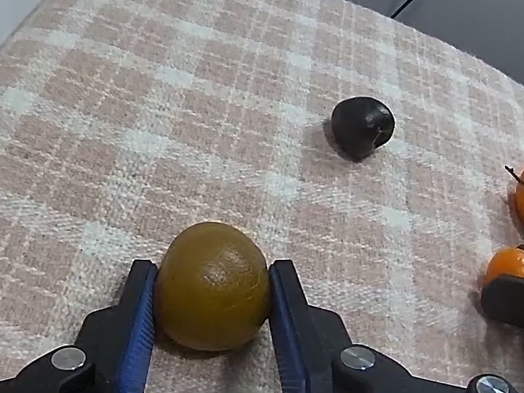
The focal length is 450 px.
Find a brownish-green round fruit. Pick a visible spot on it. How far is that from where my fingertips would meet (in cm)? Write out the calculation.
Where the fingertips would meet: pixel (211, 275), depth ≈ 13.1 cm
Brownish-green round fruit: pixel (214, 285), depth ≈ 10.3 cm
Ahead = object depth − fingertip depth = 10.3 − 13.1 = -2.8 cm
Right of the fingertips ≈ 0.1 cm
Down from the fingertips ≈ -0.5 cm
Straight-line distance = √(ahead² + right² + down²) = √((-2.8)² + 0.1² + (-0.5)²) = 2.8 cm
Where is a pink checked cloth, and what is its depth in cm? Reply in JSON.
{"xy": [148, 80], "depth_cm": 17.5}
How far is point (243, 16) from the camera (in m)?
0.220
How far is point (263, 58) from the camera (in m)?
0.202
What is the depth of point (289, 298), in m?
0.101
